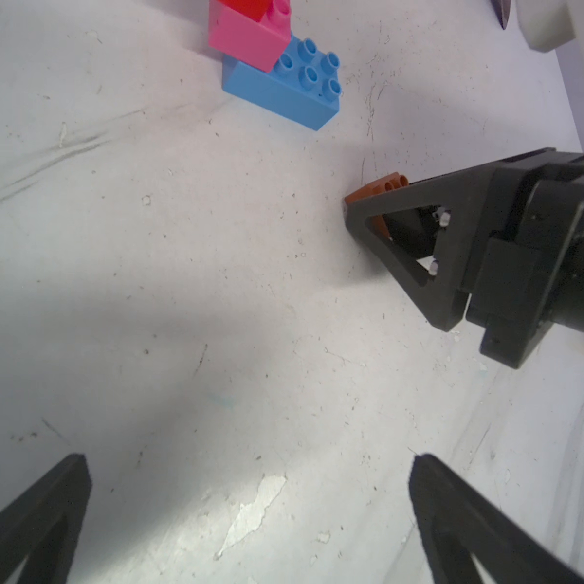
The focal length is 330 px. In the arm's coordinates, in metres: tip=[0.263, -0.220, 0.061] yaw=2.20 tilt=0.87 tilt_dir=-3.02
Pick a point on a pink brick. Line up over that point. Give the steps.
Pink brick: at (253, 41)
Spot straight below the gripper: (199, 448)
Gap right in the picture: about 0.004 m
Gap up in the picture: about 0.157 m
Picture right, in the arm's axes = (cos(yaw), sin(yaw)) = (cos(2.20), sin(2.20)) = (-0.589, 0.808)
Picture up, in the arm's axes = (-sin(yaw), cos(yaw)) = (-0.808, -0.589)
Move = gap right * picture right + gap up * picture up = 0.004 * (-0.589, 0.808) + 0.157 * (-0.808, -0.589) = (-0.129, -0.089) m
Goal = tip + move = (0.263, -0.220) + (-0.129, -0.089) = (0.134, -0.309) m
Distance to move = sqrt((-0.129)^2 + (-0.089)^2) = 0.157 m
Lined up before the move (within 0.02 m)? 0.157 >= 0.02, so no
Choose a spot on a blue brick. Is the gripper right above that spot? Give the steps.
Blue brick: at (299, 92)
Spot straight below the gripper: (199, 448)
Gap right in the picture: about 0.038 m
Gap up in the picture: about 0.159 m
Picture right, in the arm's axes = (cos(yaw), sin(yaw)) = (cos(2.20), sin(2.20)) = (-0.589, 0.808)
Picture up, in the arm's axes = (-sin(yaw), cos(yaw)) = (-0.808, -0.589)
Move = gap right * picture right + gap up * picture up = 0.038 * (-0.589, 0.808) + 0.159 * (-0.808, -0.589) = (-0.151, -0.063) m
Goal = tip + move = (0.263, -0.220) + (-0.151, -0.063) = (0.112, -0.283) m
Distance to move = sqrt((-0.151)^2 + (-0.063)^2) = 0.164 m
Lined up (within 0.02 m)? 0.164 >= 0.02, so no
